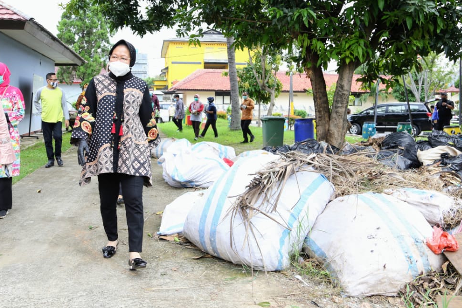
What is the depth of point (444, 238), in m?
2.943
